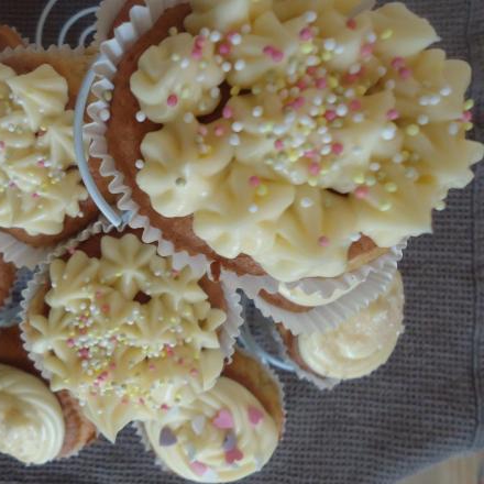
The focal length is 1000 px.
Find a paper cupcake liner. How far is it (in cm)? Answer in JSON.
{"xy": [75, 242], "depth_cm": 33.4}
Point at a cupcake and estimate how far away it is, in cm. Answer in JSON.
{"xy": [17, 149], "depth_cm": 31.3}
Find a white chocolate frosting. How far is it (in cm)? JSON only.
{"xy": [125, 333], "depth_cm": 31.1}
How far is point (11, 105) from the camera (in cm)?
31.3
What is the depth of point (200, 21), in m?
0.27
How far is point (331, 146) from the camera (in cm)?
25.6
